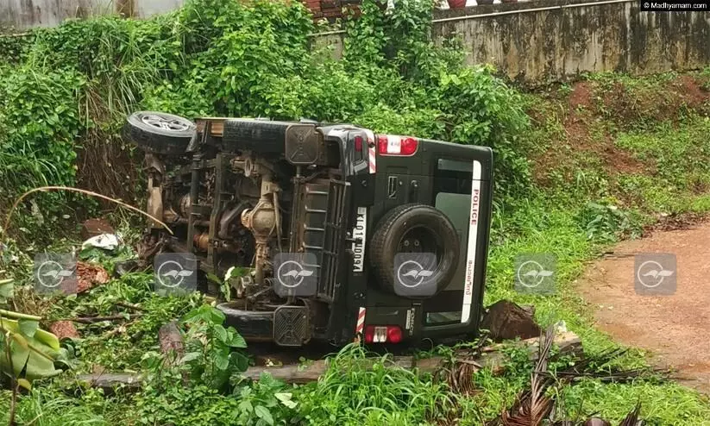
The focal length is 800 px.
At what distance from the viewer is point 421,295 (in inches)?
199

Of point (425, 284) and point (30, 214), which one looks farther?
point (30, 214)

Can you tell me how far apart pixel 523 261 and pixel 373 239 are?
12.9 ft

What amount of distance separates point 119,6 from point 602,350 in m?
7.58

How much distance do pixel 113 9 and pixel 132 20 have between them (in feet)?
2.15

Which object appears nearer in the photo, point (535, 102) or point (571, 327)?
point (571, 327)

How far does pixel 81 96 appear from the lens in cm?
887

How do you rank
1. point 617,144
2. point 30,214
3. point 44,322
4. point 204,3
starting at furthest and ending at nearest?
point 617,144 > point 204,3 > point 30,214 > point 44,322

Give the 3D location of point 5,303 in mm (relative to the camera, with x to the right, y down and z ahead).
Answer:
(-2054, 535, 4691)

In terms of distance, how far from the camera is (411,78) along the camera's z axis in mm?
10656

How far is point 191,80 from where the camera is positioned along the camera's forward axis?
9156mm

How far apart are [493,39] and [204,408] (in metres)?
8.91

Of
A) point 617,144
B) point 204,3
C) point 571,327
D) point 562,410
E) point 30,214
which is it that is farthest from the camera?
point 617,144

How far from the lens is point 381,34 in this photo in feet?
35.0

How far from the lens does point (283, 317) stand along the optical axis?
4.83 m

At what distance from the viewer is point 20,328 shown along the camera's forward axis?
13.8 ft

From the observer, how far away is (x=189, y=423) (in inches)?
163

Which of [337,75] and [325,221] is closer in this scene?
[325,221]

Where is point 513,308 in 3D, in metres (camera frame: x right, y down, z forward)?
(1.13, 0.68, 5.67)

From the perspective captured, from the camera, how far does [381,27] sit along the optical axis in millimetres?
10789

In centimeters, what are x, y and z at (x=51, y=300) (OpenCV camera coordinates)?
(-228, 66, 600)

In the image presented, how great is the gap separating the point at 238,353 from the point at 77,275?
8.53 feet

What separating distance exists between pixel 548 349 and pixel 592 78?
28.0 ft
